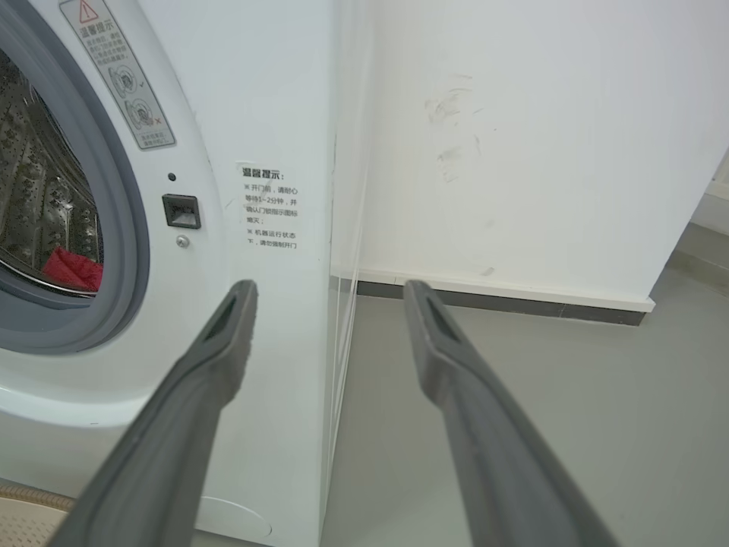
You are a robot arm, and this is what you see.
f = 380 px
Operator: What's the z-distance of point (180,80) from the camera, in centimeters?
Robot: approx. 17.0 centimeters
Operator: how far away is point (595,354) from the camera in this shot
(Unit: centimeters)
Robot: approx. 84.6 centimeters
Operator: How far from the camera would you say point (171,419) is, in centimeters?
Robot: approx. 6.5 centimeters
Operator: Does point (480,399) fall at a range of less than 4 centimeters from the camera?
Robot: no
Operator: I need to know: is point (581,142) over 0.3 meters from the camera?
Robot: yes
